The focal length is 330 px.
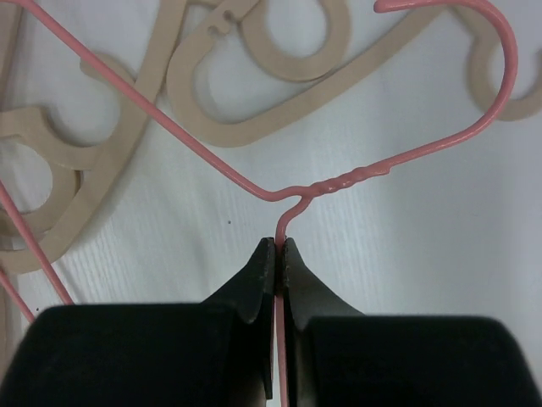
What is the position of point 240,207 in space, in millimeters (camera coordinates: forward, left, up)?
(246, 26, -2)

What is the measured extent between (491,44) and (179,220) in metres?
0.276

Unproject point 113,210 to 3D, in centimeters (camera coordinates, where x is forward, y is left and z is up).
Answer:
(23.5, 11.5, -0.5)

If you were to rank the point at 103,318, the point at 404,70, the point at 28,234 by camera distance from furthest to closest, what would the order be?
the point at 404,70, the point at 28,234, the point at 103,318

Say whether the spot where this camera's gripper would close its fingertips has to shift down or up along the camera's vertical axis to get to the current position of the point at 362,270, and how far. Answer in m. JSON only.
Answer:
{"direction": "down", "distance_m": 0.034}

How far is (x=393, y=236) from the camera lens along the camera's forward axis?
0.866ft

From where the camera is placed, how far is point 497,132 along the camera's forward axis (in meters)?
0.265

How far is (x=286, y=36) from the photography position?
236mm

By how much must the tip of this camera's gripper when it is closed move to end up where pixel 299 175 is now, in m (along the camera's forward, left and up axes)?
(0.100, -0.017, 0.040)

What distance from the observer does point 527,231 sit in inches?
10.99

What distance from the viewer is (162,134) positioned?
0.233m

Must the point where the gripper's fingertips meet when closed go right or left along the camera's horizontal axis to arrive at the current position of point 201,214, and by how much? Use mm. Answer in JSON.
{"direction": "left", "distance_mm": 55}

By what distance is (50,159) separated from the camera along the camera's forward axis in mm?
219

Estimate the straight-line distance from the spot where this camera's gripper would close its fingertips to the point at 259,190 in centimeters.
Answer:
9.9

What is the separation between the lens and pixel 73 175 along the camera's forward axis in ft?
0.735

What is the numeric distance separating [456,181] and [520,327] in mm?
148

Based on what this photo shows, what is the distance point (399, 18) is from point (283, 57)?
94 millimetres

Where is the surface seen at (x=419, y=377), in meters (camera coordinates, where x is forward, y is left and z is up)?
(0.030, -0.013, -0.016)

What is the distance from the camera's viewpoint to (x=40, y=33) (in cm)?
21.6

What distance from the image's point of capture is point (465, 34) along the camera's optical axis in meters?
0.252

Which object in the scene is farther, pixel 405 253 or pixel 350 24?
pixel 405 253

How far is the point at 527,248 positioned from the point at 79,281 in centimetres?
36.2

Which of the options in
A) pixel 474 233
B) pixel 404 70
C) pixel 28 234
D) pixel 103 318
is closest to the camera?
pixel 103 318

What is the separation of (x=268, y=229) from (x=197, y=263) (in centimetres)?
5.9

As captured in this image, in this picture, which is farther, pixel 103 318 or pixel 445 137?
pixel 445 137

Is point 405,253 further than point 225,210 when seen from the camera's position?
Yes

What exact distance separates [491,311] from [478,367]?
0.315 m
